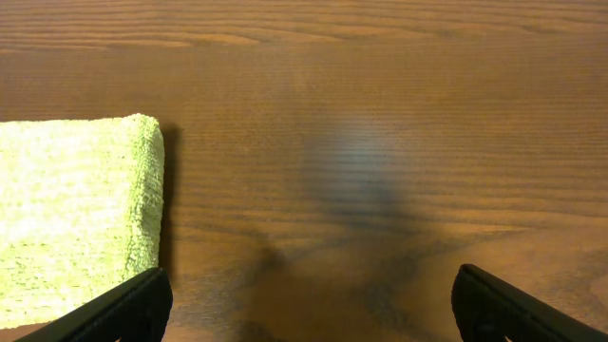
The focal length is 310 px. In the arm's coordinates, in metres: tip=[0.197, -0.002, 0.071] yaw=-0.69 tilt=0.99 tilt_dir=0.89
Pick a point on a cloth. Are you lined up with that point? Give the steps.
Cloth: pixel (83, 166)
Going straight down, the gripper lands at: (305, 311)
Error right in the picture: about -0.125 m
Error up in the picture: about 0.068 m
Picture right, in the arm's axes = (cos(yaw), sin(yaw)) = (cos(-0.69), sin(-0.69)) = (0.771, -0.637)
Picture up, in the arm's axes = (-sin(yaw), cos(yaw)) = (0.637, 0.771)
Move = error right * picture right + error up * picture up = -0.125 * (0.771, -0.637) + 0.068 * (0.637, 0.771) = (-0.053, 0.132) m
Goal = tip + move = (0.197, -0.002) + (-0.053, 0.132) = (0.144, 0.130) m
Length of the move = sqrt((-0.053)^2 + 0.132^2) = 0.142 m
Lined up (within 0.02 m)? 0.142 >= 0.02, so no
